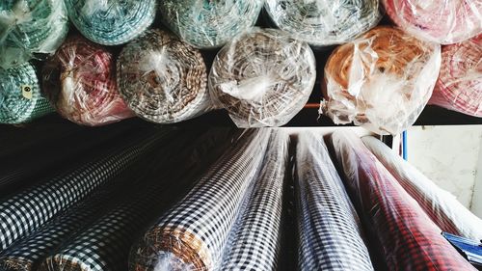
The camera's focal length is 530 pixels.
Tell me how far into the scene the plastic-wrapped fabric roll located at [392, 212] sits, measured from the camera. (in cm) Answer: 232 cm.
